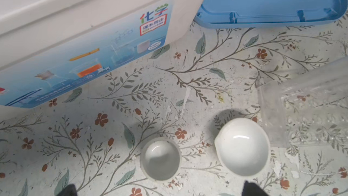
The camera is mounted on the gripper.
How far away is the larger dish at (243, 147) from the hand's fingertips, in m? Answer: 0.175 metres
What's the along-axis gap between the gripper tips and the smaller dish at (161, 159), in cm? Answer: 10.3 centimetres
